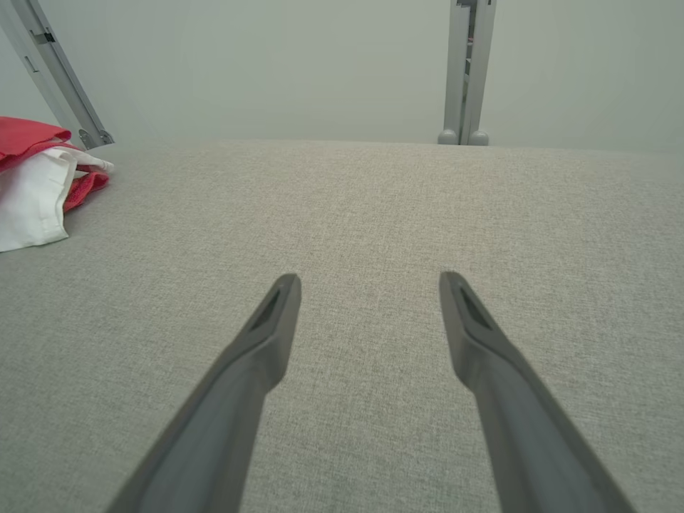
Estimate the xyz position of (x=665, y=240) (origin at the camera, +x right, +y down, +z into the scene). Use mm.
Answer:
(251, -12, 256)

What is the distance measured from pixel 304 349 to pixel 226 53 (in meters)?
0.812

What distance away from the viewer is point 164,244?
1.065 feet

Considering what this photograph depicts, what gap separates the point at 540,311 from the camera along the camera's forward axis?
0.728 feet

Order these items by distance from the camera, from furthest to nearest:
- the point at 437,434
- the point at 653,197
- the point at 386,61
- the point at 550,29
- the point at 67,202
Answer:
the point at 386,61 → the point at 550,29 → the point at 67,202 → the point at 653,197 → the point at 437,434

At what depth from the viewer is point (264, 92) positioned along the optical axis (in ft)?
2.738

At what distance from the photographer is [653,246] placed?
0.252m

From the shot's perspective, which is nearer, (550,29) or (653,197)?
(653,197)

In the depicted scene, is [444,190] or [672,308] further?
[444,190]

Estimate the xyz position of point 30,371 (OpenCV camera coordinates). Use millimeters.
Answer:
(-222, 82, 250)

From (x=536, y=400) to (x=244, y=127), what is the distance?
3.159 feet

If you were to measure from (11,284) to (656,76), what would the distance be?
0.963 metres

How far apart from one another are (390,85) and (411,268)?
24.08 inches

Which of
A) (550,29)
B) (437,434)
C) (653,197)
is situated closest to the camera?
(437,434)

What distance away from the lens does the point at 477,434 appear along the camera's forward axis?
0.178 metres

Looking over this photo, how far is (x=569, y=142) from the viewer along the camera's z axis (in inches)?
27.22

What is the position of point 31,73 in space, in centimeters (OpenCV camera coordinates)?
(-73.2, -43.3, 81.6)

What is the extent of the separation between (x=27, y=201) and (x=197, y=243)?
193mm

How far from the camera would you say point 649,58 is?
1.858 ft

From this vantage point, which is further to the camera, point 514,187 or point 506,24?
point 506,24

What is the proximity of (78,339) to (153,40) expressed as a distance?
0.840 metres

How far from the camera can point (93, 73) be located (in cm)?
92.8

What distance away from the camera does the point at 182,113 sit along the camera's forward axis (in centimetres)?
93.7
